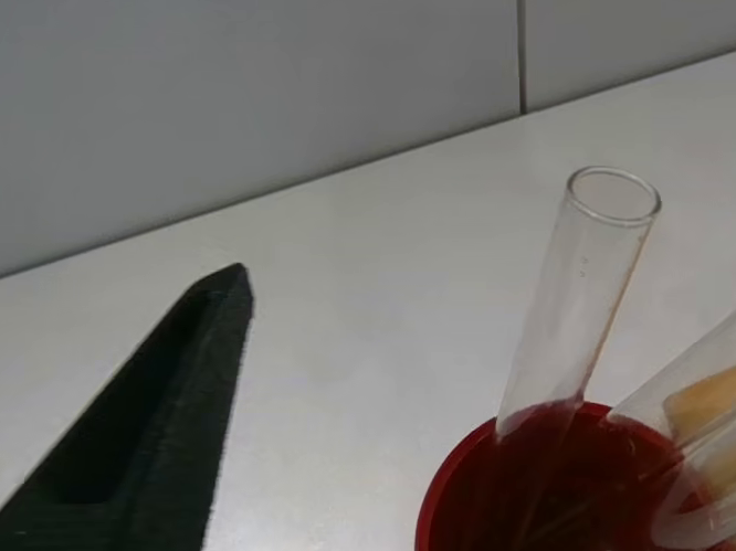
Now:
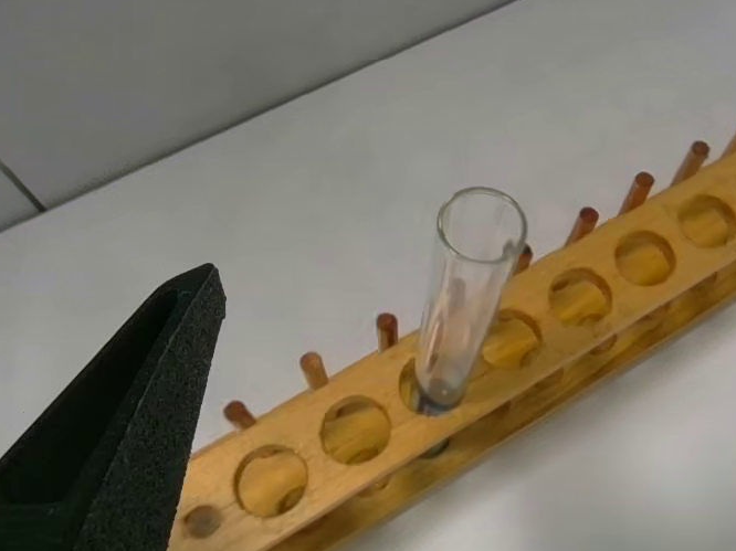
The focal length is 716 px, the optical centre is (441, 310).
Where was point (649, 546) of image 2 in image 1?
out of view
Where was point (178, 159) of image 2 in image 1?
[665, 79]
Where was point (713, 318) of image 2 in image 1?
out of view
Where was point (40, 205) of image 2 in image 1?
[525, 106]
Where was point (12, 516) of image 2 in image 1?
on the gripper
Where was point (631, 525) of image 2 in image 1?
out of view
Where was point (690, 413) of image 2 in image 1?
out of view
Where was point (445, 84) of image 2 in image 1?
out of view
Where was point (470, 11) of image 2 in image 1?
out of view
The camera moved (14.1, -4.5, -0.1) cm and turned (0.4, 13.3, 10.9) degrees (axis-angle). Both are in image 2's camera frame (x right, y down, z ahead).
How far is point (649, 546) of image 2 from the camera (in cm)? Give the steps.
Same point in image 1: out of view, so can't triangulate
Depth ≈ 29.7 cm
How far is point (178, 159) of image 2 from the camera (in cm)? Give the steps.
Same point in image 1: (665, 79)
Lens distortion: small
Without the rotation = (665, 79) rotated by (-0.4, -13.3, -10.9) degrees = (448, 72)
Shift in x = 448 - 178 = 270 px
Pixels from centre = 448 - 441 = 7 px
Depth = (focal length * move right - pixels from centre * move ahead) / shift = (716 * 14.1 - 7 * (-0.1)) / 270 = (10095.6 - (-0.7)) / 270 = 10096.3 / 270 = 37.4 cm
